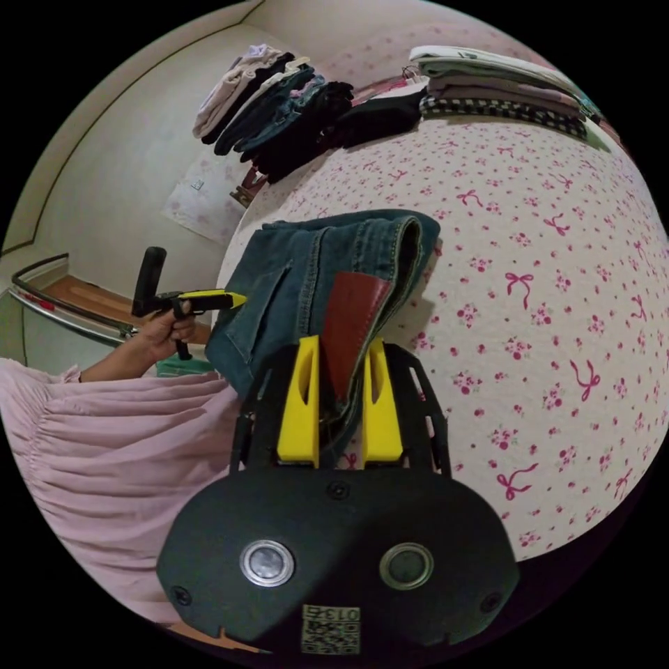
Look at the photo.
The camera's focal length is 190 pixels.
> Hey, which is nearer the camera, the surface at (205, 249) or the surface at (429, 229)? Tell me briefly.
Looks like the surface at (429, 229).
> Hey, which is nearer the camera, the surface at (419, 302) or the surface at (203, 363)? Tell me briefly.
Looks like the surface at (419, 302).
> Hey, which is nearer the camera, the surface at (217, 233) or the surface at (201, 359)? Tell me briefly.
Looks like the surface at (201, 359).
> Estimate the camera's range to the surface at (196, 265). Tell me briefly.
Looks like 197.0cm.
